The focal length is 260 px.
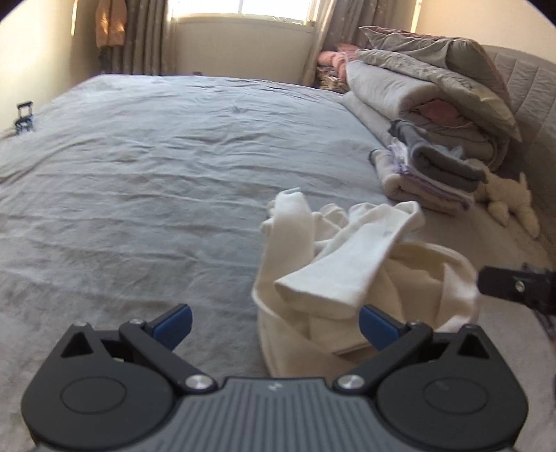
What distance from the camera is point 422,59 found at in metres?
0.61

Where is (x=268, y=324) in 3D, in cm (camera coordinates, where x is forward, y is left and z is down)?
(20.0, 0.5, 6.3)

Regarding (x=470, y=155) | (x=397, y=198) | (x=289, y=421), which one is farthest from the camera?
(x=470, y=155)

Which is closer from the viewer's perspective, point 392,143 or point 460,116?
point 392,143

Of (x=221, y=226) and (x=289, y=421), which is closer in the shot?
(x=289, y=421)

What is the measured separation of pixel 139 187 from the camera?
0.36 metres

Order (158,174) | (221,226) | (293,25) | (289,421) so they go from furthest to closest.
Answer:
(293,25), (158,174), (221,226), (289,421)

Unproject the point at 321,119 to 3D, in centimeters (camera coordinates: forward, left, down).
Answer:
(77.9, -15.5, -41.5)

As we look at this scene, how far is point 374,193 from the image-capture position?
0.46 meters

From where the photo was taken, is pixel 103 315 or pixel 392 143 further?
pixel 392 143

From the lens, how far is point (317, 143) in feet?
1.95

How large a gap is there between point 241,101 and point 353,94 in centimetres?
48.8

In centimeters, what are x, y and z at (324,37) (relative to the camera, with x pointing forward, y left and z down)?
(163.0, -41.7, -173.2)

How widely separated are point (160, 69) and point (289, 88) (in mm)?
1519

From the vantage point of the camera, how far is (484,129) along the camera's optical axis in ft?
1.96

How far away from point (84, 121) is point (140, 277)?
0.69 metres

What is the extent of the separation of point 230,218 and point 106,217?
0.571 ft

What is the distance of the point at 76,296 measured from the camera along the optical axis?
209mm

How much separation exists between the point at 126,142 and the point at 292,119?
1.551 feet

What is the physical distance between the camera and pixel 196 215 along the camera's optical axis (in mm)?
332

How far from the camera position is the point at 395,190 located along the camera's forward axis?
0.45 meters

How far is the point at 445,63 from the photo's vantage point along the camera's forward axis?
529 millimetres

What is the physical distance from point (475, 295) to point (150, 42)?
2.60m
